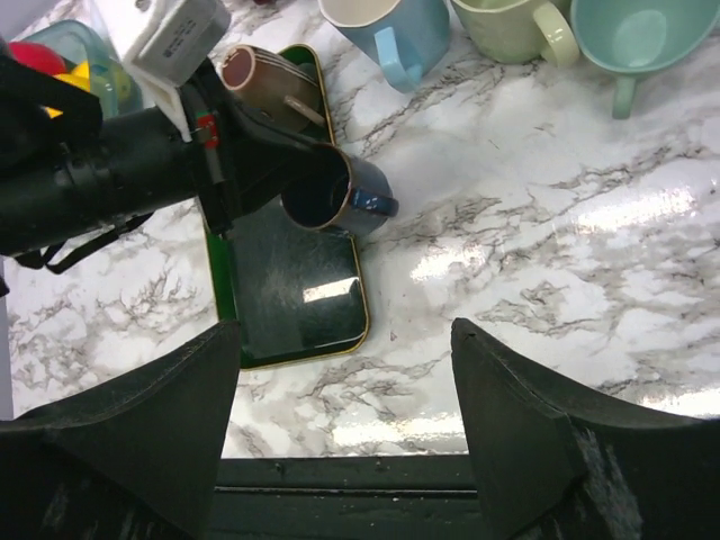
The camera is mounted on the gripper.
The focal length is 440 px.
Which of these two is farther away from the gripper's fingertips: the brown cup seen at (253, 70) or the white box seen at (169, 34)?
The brown cup.
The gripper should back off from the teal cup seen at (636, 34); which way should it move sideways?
Left.
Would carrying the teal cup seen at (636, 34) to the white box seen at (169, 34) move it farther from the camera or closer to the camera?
Closer.
